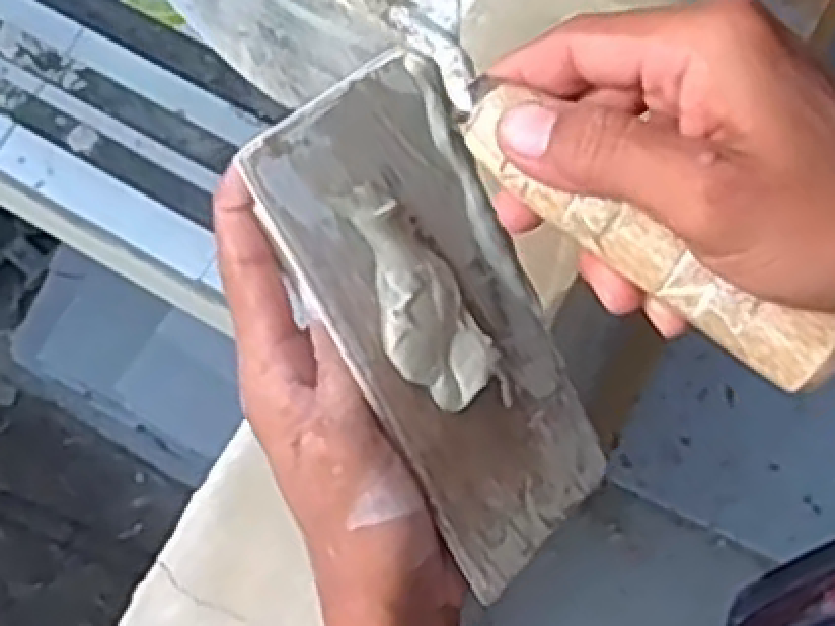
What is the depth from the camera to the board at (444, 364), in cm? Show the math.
Edge pixels: (325, 91), (528, 561)
True size across the view ~ 17.3 cm
Size in the image = sqrt((528 - 325)**2 + (561 - 91)**2) = 512 px
Focal length ~ 1180 px
Distance = focal length * true size / size in the image = 1180 * 17.3 / 512 = 39.9 cm
